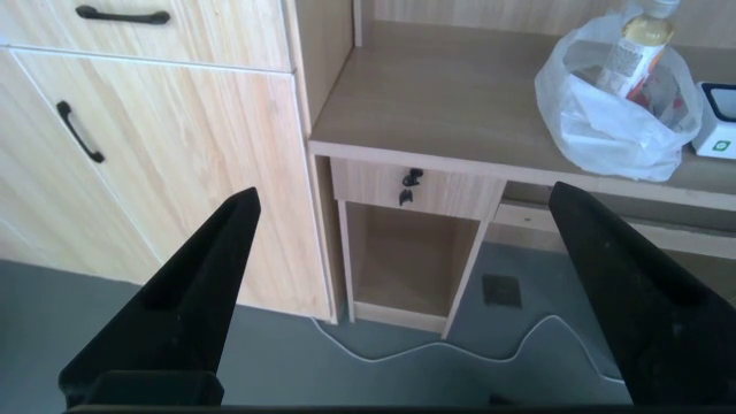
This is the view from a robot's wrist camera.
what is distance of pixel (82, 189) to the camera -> 76.9 cm
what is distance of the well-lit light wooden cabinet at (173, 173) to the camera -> 68.1 cm
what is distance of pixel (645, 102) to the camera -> 63.7 cm
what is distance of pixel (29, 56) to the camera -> 55.2 cm
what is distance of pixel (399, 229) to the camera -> 113.1 cm
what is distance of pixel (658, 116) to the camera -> 59.8 cm
